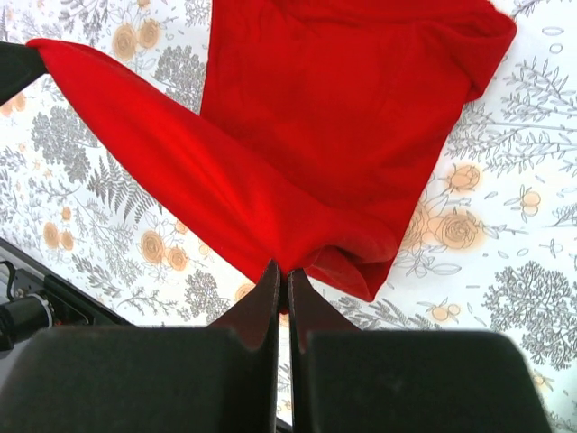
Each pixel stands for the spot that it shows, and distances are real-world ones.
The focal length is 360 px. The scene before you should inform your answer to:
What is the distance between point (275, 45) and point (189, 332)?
31.9 cm

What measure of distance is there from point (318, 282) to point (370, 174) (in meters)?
0.110

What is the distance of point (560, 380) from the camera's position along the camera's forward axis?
0.803ft

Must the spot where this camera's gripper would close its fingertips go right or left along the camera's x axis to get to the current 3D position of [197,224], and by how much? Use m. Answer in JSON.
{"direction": "left", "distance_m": 0.042}

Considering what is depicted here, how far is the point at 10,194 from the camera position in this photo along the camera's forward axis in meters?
0.564

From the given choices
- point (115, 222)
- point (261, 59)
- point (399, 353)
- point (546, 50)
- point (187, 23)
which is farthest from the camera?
point (115, 222)

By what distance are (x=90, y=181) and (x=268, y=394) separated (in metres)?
0.487

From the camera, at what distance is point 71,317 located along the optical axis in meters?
0.514

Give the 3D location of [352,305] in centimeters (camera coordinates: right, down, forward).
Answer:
(5.6, 7.5, 31.1)

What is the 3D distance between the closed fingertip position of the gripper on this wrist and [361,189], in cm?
15.2

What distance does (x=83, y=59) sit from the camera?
0.663ft

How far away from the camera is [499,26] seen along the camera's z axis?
0.228 meters

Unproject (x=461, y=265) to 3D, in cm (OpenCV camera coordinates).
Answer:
(13.0, 3.4, 26.6)

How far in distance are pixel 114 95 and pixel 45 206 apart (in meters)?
0.426

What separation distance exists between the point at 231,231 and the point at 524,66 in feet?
0.734

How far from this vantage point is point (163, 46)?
1.233 feet

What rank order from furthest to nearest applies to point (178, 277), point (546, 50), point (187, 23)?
1. point (178, 277)
2. point (187, 23)
3. point (546, 50)

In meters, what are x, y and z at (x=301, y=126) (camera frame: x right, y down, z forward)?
(0.011, -0.080, 0.304)

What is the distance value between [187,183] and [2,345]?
0.474 metres

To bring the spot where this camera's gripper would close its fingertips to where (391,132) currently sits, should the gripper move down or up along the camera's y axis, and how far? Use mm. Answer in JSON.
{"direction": "up", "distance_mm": 86}

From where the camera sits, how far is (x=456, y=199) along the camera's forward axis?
262 mm

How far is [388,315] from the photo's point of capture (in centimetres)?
29.7

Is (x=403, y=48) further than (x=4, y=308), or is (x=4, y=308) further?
(x=4, y=308)

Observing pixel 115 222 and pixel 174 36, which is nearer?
pixel 174 36

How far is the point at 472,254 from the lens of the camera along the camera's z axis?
0.857 feet

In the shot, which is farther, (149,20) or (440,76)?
(149,20)

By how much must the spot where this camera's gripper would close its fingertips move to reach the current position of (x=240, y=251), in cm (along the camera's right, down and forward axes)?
(-2.1, -0.5, 1.2)
